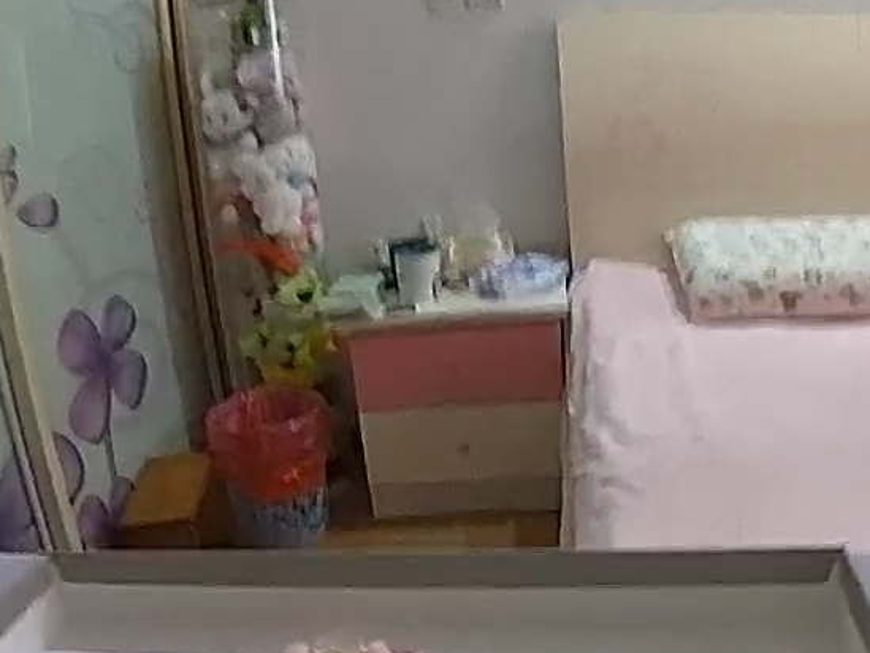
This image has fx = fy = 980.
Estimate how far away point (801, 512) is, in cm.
109.5
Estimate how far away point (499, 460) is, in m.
2.031
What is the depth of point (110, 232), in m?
1.798
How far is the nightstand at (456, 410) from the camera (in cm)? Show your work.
True size ≈ 44.7 cm
Endpoints: (451, 302), (461, 512)
Size in pixels = √((461 − 451)² + (512 − 302)²) = 210 px
Distance = focal length × true size ÷ size in pixels = 980 × 44.7 ÷ 210 = 208.6 cm
